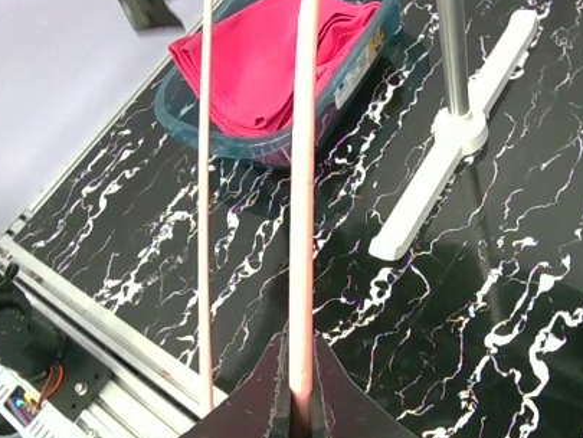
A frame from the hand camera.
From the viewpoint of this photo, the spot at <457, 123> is 626 millimeters away.
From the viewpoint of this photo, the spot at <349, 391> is 96 millimeters away.
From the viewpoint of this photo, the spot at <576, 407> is 454 millimeters away.
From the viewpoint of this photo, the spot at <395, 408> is 508 millimeters away.
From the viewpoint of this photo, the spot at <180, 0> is 1052 millimeters away.
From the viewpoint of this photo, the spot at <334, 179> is 688 millimeters away.
